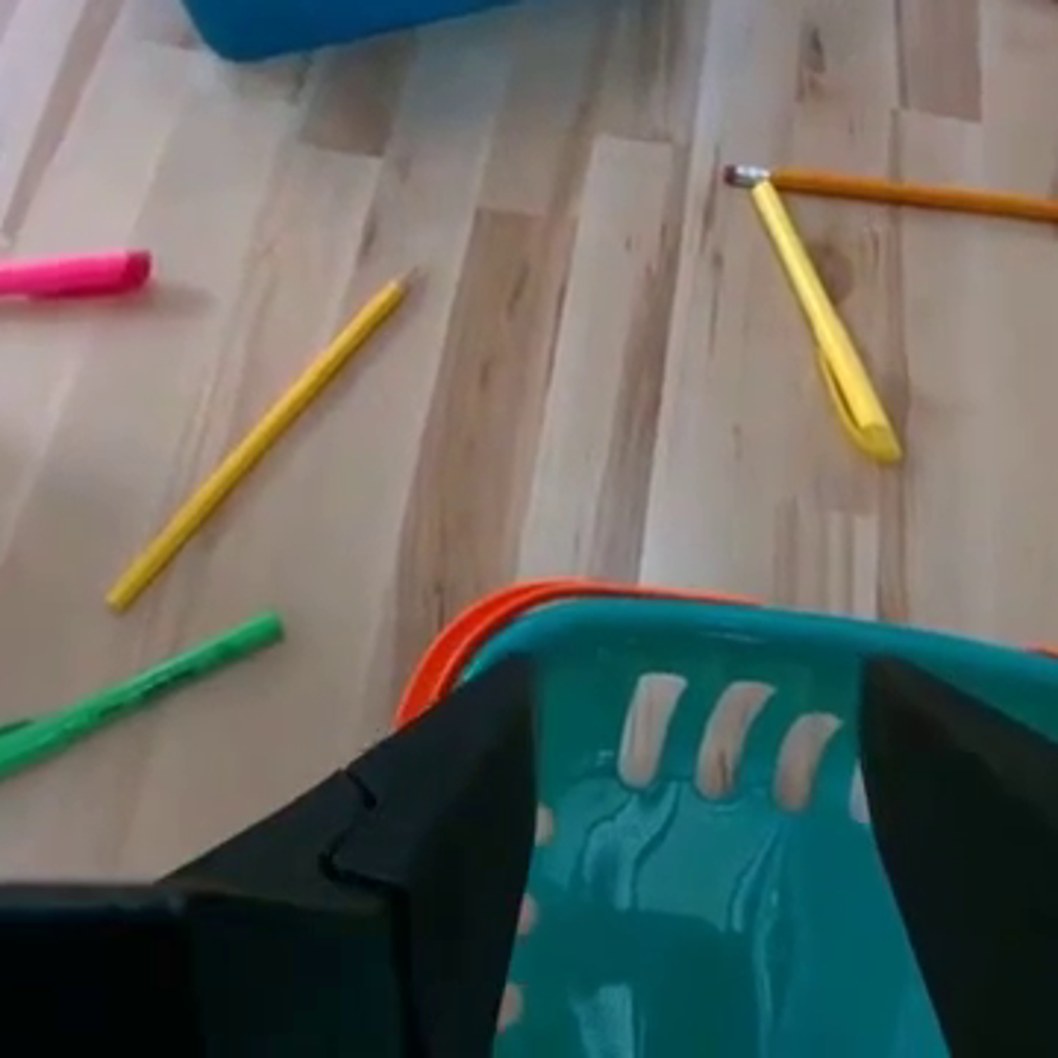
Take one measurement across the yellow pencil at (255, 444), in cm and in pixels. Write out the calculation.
Real span ≈ 16.9 cm
Endpoints: (113, 603), (410, 273)
Apparent span = sqrt((410 - 113)^2 + (603 - 273)^2) = 444 px
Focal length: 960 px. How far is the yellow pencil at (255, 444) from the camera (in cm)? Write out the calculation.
Depth = focal length * real span / apparent span = 960 * 16.9 / 444 = 36.5 cm
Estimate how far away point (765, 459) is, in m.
0.37
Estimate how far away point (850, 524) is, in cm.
36.5
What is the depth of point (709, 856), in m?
0.32
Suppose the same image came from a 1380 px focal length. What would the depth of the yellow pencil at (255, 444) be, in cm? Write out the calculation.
Depth = focal length * real span / apparent span = 1380 * 16.9 / 444 = 52.5 cm
